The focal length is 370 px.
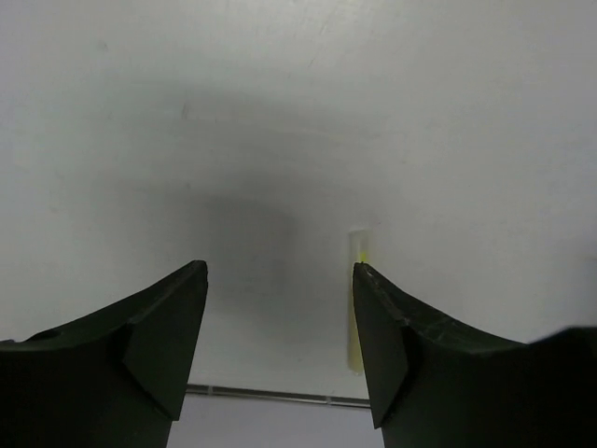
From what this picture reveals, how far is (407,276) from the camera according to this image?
248mm

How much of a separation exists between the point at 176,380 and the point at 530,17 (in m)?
0.229

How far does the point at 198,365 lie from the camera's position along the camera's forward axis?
272 millimetres

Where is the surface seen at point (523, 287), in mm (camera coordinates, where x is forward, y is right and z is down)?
(258, 166, 42)

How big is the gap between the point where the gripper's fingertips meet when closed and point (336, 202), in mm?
84

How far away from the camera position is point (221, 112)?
0.193m

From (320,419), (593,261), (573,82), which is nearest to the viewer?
(573,82)

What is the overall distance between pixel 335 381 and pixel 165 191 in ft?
0.637

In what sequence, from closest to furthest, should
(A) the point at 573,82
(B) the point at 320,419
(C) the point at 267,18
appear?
1. (C) the point at 267,18
2. (A) the point at 573,82
3. (B) the point at 320,419

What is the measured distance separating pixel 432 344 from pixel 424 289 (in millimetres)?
201

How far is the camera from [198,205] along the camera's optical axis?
21.6cm

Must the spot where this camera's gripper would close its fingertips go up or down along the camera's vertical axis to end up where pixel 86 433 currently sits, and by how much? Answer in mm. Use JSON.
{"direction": "down", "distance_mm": 22}

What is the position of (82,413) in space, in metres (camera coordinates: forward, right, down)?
(0.065, -0.037, 0.033)

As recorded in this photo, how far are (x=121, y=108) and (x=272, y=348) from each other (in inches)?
7.33

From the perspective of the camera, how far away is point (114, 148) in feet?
0.650

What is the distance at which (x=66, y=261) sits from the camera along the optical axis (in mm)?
227

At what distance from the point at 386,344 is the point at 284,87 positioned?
144 millimetres

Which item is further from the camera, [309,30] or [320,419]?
[320,419]

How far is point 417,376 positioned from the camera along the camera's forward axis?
0.070m

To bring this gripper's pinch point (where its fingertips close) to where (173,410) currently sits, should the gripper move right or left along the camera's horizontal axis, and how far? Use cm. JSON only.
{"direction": "left", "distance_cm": 3.0}

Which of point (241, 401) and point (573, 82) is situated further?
point (241, 401)

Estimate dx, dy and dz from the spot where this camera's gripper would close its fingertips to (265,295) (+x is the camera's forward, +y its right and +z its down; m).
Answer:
(0.098, -0.012, 0.029)

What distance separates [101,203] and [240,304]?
108mm

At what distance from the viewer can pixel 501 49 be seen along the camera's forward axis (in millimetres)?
188

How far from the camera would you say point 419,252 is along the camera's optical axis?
240 mm

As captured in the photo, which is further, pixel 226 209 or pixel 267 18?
pixel 226 209

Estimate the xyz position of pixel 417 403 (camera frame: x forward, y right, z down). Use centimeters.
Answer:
(7.0, 2.4, 3.4)
